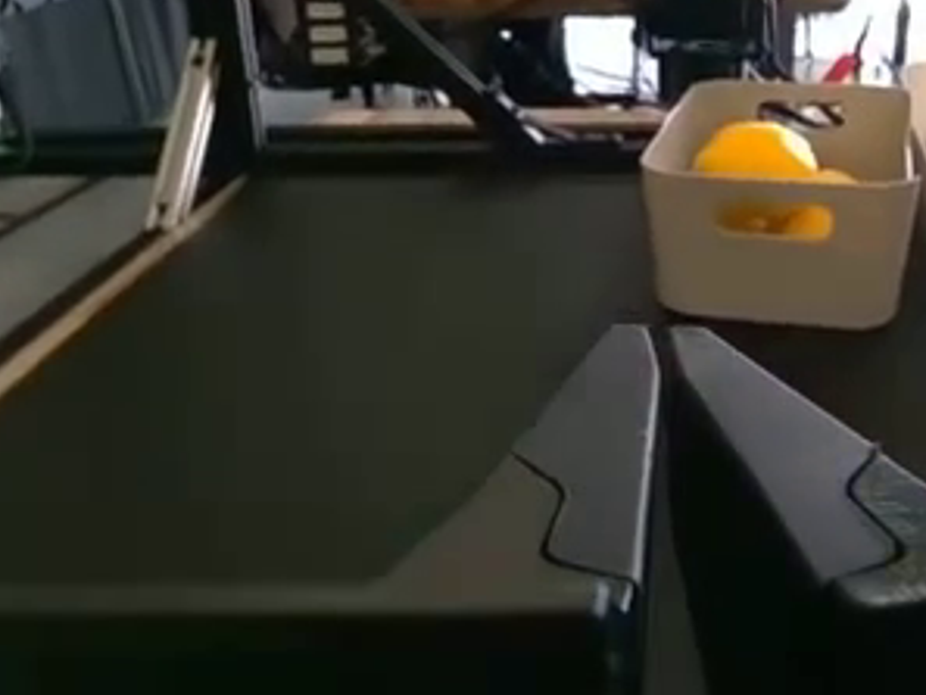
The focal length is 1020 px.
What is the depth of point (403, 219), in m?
0.694
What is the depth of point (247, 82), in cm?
78.8
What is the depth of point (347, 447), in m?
0.432
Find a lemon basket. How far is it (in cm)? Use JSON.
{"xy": [784, 250], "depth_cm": 51.4}
